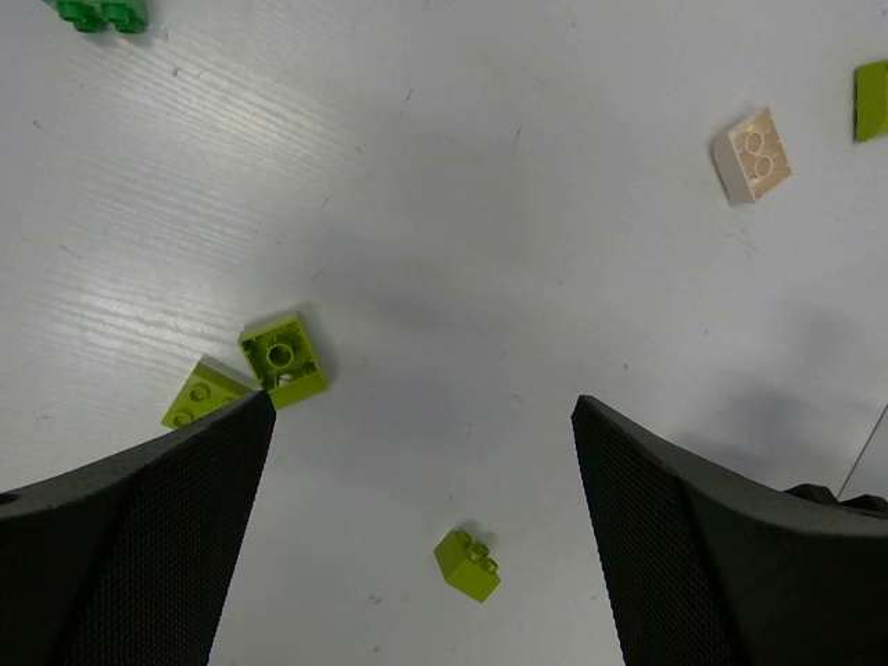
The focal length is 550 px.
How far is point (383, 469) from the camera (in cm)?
32.9
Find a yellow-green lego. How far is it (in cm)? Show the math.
Position in the image: (466, 565)
Edges: (439, 545), (496, 584)
Span in pixels = sqrt((496 - 439)^2 + (584 - 545)^2) = 69 px
Real span: about 4.2 cm
Depth = focal length * real span / span in pixels = 550 * 4.2 / 69 = 33.5 cm
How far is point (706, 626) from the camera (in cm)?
7.5
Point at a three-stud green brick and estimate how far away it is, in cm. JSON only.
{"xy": [85, 21], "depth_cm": 22.4}
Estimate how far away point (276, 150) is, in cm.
27.1
